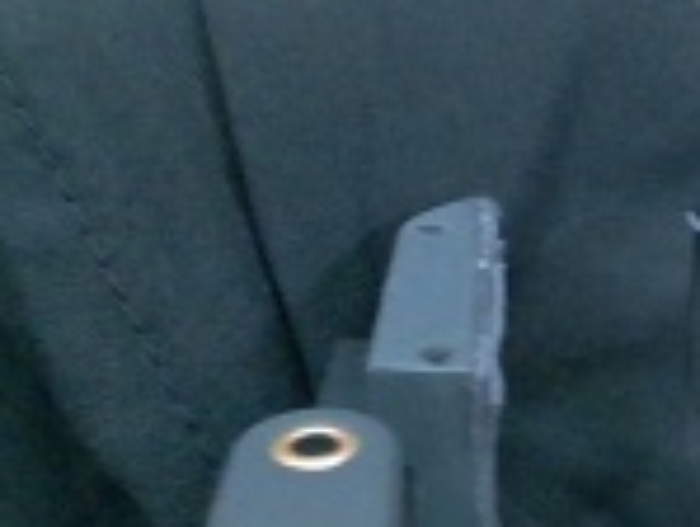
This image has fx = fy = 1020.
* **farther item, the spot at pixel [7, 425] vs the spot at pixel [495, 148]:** spot at pixel [495, 148]
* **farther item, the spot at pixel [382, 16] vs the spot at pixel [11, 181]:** spot at pixel [382, 16]
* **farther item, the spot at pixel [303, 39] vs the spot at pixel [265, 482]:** spot at pixel [303, 39]
